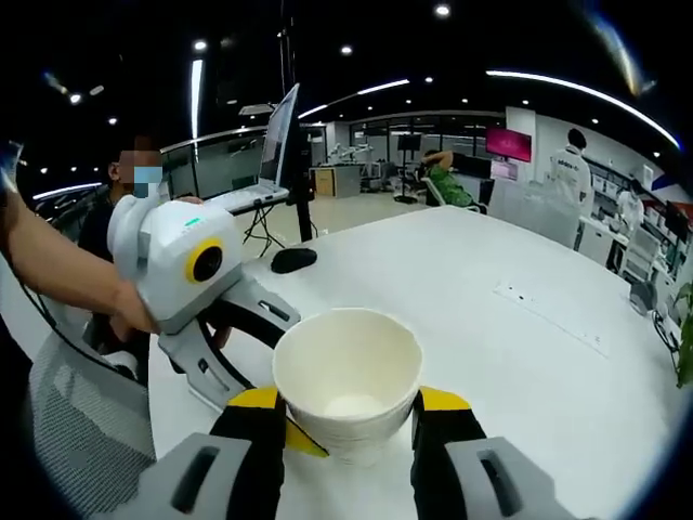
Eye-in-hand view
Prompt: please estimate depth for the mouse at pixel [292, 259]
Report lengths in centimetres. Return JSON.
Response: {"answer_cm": 48.1}

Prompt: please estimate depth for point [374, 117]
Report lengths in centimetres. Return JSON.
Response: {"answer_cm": 486.2}

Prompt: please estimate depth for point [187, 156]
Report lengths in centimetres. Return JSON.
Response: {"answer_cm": 435.1}

